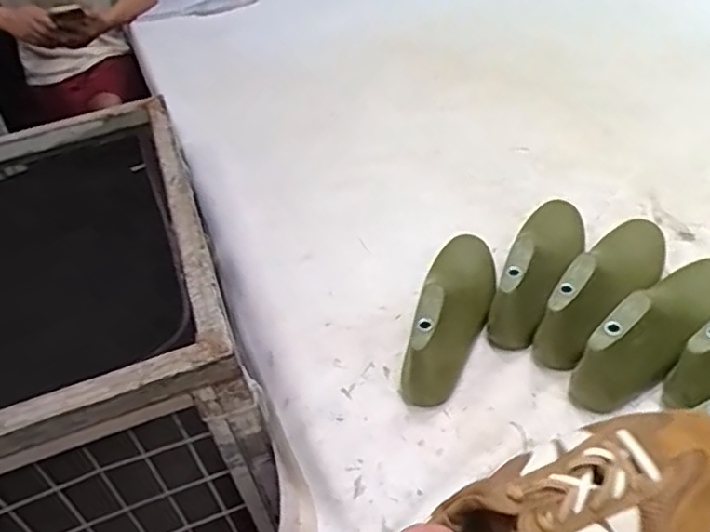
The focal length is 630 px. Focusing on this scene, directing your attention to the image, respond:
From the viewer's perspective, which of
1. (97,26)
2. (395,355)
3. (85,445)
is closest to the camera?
(85,445)

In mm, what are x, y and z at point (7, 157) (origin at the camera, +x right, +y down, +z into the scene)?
(-546, -171, 1005)

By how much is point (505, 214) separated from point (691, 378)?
14.97 inches

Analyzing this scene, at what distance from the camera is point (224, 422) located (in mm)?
642

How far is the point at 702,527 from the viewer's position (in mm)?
366

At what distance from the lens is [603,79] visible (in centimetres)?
116.0

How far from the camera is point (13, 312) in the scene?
1.33 m

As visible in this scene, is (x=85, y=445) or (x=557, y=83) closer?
(x=85, y=445)

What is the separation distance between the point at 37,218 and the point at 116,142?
249 millimetres

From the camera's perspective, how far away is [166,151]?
87.9 centimetres

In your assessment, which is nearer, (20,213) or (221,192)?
(221,192)

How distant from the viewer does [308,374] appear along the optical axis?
0.69m

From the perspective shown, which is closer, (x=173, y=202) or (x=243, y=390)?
(x=243, y=390)

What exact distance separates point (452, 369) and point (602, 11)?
124.1 cm

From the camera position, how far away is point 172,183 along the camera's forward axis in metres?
0.82

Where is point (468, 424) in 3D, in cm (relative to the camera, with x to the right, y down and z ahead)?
(11.3, 15.7, 62.1)

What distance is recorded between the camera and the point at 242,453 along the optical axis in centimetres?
68.0

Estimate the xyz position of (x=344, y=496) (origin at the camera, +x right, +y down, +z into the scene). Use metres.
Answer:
(-0.009, 0.211, 0.577)

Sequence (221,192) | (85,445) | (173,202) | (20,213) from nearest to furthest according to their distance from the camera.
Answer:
(85,445), (173,202), (221,192), (20,213)

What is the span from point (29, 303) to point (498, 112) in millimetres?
1013

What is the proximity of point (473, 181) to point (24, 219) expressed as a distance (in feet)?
2.63

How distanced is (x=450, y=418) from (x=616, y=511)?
26.3 cm

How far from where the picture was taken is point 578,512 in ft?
1.23
